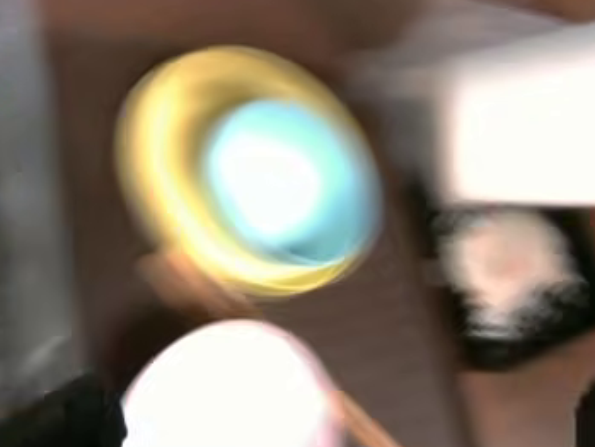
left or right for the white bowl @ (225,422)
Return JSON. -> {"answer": "left"}
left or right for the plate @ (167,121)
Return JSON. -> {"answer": "left"}
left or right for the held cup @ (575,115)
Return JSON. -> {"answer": "right"}
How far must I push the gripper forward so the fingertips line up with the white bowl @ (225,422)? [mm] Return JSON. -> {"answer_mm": 157}
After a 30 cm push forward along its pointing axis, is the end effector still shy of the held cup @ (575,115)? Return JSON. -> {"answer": false}
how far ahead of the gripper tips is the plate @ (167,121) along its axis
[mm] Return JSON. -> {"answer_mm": 283}
